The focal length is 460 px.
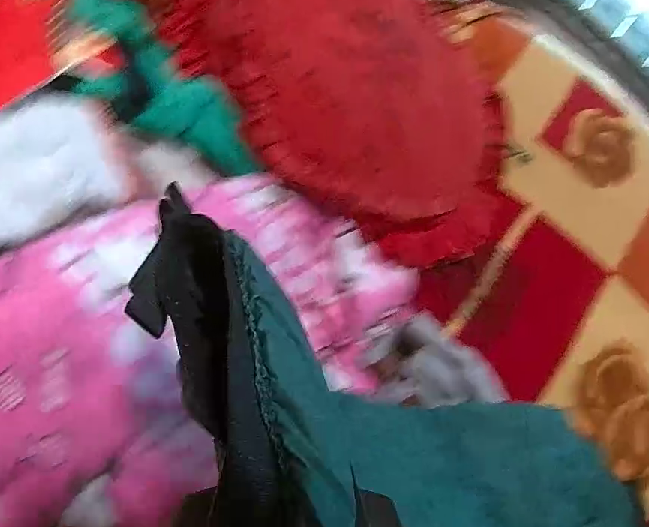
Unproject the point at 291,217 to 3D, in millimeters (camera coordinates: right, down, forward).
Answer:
(-22, -32, 316)

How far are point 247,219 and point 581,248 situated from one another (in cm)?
43.6

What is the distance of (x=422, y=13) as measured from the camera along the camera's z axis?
0.41 m

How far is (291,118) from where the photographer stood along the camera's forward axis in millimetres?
328

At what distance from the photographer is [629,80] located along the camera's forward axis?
826mm

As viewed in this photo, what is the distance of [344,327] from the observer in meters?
0.36

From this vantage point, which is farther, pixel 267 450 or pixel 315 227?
pixel 315 227

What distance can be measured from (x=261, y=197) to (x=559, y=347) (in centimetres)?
37.9

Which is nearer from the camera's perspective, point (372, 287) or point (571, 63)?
point (372, 287)

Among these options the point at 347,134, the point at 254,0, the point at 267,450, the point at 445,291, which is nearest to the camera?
the point at 267,450

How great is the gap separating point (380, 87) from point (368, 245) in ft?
0.46

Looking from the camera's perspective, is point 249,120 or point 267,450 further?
point 249,120

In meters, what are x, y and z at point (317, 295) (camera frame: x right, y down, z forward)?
(-0.005, 0.024, 0.346)

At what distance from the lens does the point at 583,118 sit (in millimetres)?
533

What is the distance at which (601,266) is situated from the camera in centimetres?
50.5

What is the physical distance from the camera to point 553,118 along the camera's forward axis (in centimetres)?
53.4

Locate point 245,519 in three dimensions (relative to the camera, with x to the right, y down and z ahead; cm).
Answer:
(-1.4, 4.7, 7.5)

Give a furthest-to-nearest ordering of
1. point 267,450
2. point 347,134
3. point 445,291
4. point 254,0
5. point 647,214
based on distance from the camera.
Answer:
1. point 647,214
2. point 445,291
3. point 347,134
4. point 254,0
5. point 267,450

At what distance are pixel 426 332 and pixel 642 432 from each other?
35.7cm

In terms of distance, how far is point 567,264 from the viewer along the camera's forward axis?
0.51 metres

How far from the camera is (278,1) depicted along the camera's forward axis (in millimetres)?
314

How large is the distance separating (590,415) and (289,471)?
1.663ft

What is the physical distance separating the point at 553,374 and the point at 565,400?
34 millimetres
